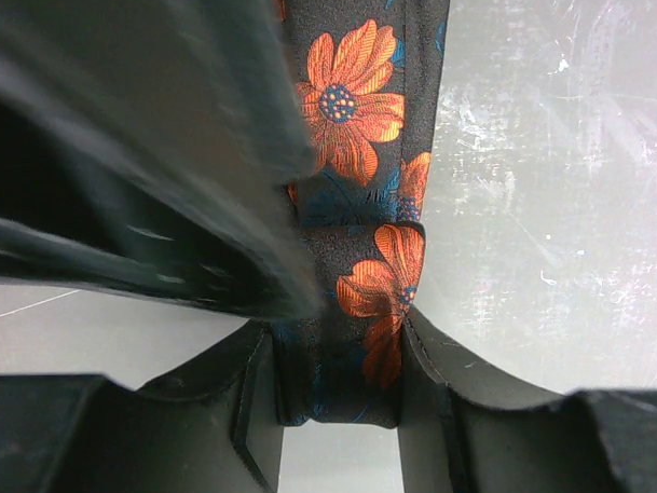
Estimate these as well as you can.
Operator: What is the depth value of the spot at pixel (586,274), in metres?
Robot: Around 0.148 m
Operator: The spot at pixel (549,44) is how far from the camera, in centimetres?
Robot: Around 12.4 cm
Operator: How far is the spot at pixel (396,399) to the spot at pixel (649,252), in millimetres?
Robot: Around 107 mm
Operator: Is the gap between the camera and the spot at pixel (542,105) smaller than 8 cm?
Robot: No
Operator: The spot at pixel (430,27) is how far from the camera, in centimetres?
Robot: Around 10.8 cm
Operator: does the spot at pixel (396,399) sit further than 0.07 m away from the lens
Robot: Yes
